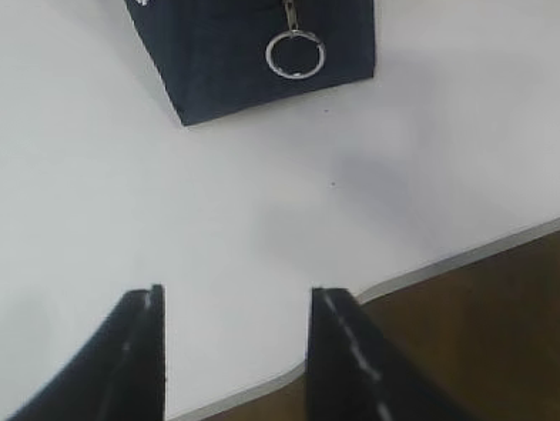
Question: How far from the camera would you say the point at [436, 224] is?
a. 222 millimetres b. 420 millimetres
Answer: b

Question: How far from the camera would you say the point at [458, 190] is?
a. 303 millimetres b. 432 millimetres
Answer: b

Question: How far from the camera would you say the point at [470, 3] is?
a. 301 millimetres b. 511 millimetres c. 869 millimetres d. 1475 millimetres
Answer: b

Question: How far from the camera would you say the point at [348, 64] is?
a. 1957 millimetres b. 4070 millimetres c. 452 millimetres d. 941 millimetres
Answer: c

